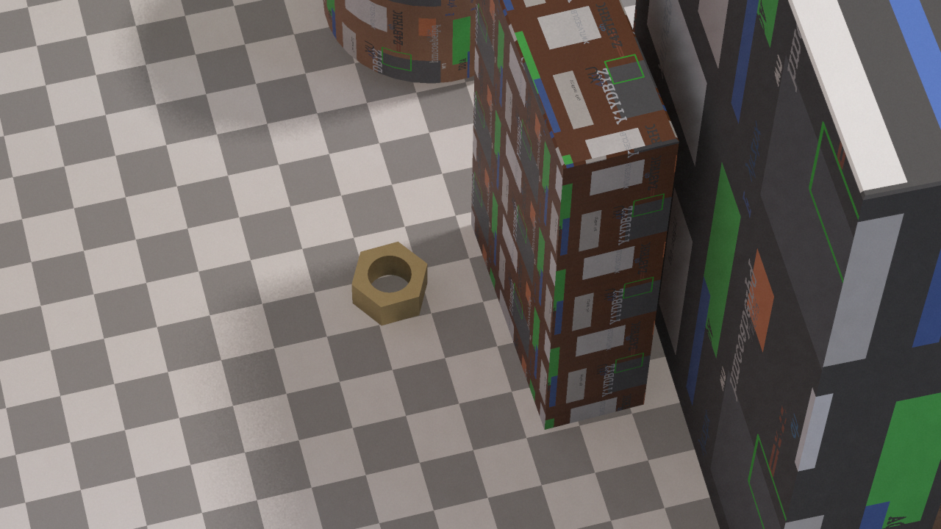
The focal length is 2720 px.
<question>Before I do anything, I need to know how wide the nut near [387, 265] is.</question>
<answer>2.7 centimetres</answer>
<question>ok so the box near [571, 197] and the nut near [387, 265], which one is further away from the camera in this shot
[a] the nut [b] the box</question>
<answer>a</answer>
